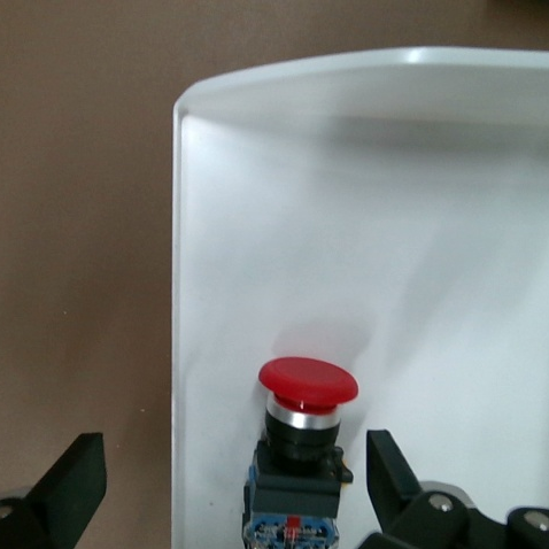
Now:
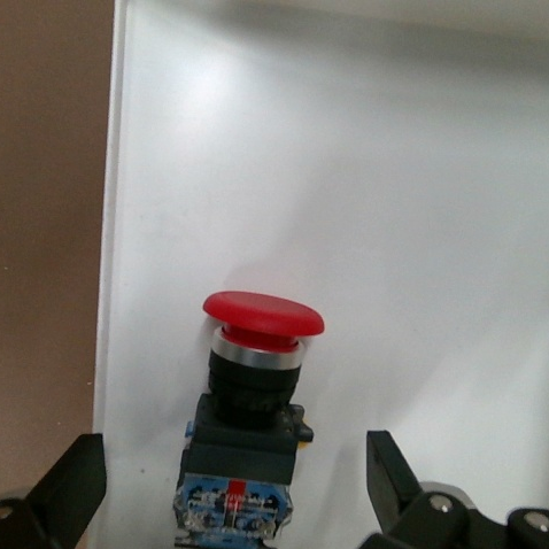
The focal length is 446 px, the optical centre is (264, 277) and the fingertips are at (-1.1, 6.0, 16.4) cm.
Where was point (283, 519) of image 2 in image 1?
[331, 545]
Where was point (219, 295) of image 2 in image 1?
[271, 366]
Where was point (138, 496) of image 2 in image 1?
[208, 525]
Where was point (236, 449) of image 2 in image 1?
[290, 491]
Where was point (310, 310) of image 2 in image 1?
[344, 374]
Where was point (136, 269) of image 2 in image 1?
[199, 343]
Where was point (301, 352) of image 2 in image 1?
[339, 410]
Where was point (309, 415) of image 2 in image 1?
[346, 452]
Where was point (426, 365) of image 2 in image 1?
[444, 407]
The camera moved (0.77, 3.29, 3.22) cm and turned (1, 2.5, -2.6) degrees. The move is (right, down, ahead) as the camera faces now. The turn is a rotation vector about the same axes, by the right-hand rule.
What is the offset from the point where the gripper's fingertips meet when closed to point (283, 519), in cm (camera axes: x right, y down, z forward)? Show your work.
Same point in image 1: (331, 545)
Lens distortion: small
With the camera's turn undone = (331, 545) rotated by (-1, -2.5, 2.6) degrees = (299, 557)
Shift in y = 557 - 519 = 38 px
Pixels from centre = 557 - 277 = 280 px
Depth = (focal length × move down - pixels from centre × move ahead) / shift = (446 × 3.29 - 280 × 3.22) / 38 = (1467.34 - 901.6) / 38 = 565.74 / 38 = 14.9 cm
Right of the camera = (x - centre x) × depth / focal length = (283 - 264) × 14.9 / 446 = 0.6 cm
Down from the camera = (y - centre y) × depth / focal length = (519 - 277) × 14.9 / 446 = 8.1 cm
From the fingertips = (right, down, depth) - fingertips = (0.6, 8.1, 14.9) - (-1.1, 6.0, 16.4) = (1.7, 2.1, -1.5) cm
Is that point where the fingertips would close? no
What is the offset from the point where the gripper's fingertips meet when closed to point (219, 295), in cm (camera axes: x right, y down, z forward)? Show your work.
Same point in image 1: (271, 366)
Lens distortion: small
With the camera's turn undone = (271, 366) rotated by (-1, -2.5, 2.6) degrees = (247, 374)
Shift in y = 374 - 295 = 79 px
Pixels from centre = 374 - 277 = 97 px
Depth = (focal length × move down - pixels from centre × move ahead) / shift = (446 × 3.29 - 97 × 3.22) / 79 = (1467.34 - 312.34) / 79 = 1155 / 79 = 14.6 cm
Right of the camera = (x - centre x) × depth / focal length = (219 - 264) × 14.6 / 446 = -1.5 cm
Down from the camera = (y - centre y) × depth / focal length = (295 - 277) × 14.6 / 446 = 0.6 cm
From the fingertips = (right, down, depth) - fingertips = (-1.5, 0.6, 14.6) - (-1.1, 6.0, 16.4) = (-0.4, -5.4, -1.8) cm
Is that point where the fingertips would close? no
